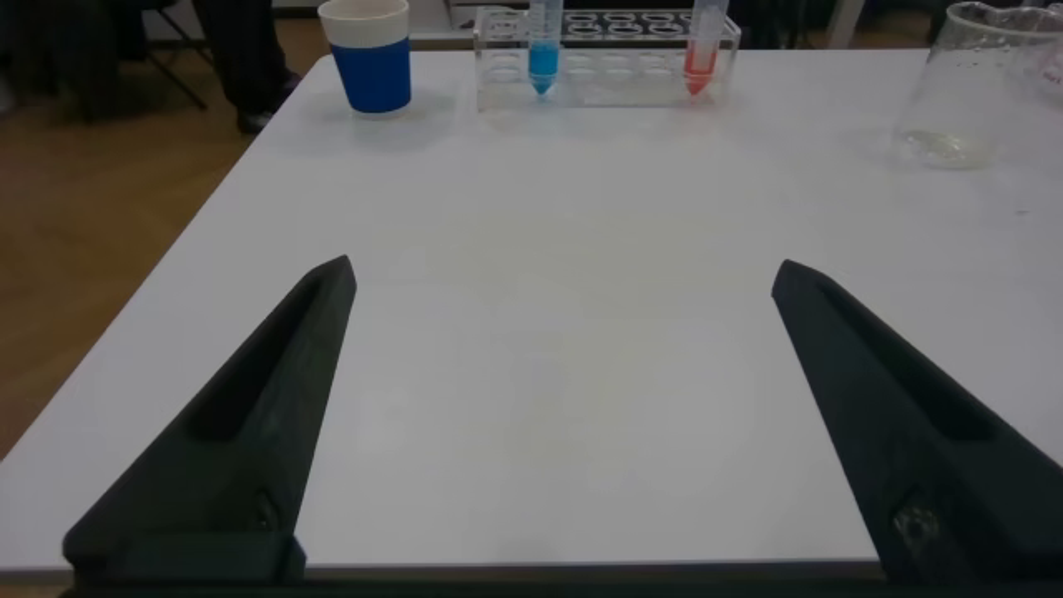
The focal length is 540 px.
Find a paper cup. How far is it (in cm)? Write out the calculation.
Pixel: (367, 24)
Edge pixels: (336, 59), (409, 55)
Size in the image = sqrt((409 - 336)**2 + (59 - 55)**2) = 73 px
True size ~ 6.3 cm
Distance from the camera = focal length * true size / size in the image = 540 * 6.3 / 73 = 46.6 cm
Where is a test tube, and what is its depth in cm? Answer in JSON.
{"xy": [543, 63], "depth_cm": 49.2}
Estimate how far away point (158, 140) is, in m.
2.012
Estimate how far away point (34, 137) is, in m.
2.035
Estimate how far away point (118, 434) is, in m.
0.257
